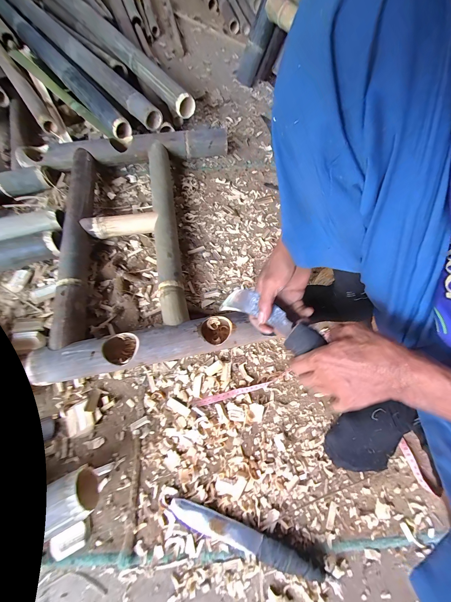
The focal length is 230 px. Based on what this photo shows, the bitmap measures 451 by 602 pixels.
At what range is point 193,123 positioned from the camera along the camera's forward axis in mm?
853

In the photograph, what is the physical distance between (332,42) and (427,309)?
0.282 m

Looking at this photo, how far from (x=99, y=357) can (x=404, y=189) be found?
1.641 feet

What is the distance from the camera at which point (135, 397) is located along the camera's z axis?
46.7 cm

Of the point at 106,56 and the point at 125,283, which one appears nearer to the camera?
the point at 125,283

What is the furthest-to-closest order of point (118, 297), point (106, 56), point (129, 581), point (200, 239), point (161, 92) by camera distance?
1. point (106, 56)
2. point (161, 92)
3. point (200, 239)
4. point (118, 297)
5. point (129, 581)

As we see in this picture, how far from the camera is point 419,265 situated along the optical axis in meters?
0.252

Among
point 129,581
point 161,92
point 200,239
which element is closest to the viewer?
point 129,581

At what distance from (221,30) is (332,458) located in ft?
6.312

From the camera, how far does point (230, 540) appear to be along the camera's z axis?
0.374 metres

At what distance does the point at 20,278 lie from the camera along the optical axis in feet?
1.811

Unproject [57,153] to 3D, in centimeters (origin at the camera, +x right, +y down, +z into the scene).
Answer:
(-47.2, -41.5, 64.2)

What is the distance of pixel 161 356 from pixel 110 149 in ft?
2.053

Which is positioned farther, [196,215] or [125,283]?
[196,215]

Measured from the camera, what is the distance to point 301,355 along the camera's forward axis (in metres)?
0.333

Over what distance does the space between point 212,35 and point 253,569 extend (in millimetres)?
2013

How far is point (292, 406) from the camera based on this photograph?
18.33 inches

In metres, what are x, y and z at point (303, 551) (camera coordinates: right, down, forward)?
(0.128, 0.409, 0.372)

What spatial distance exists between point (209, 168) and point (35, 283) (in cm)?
60.6

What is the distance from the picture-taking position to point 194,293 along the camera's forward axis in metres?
0.567

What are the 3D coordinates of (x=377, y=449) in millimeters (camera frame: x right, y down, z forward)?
(273, 266, 409)

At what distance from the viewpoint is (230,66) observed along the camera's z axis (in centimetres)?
104.4

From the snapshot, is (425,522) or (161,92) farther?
(161,92)
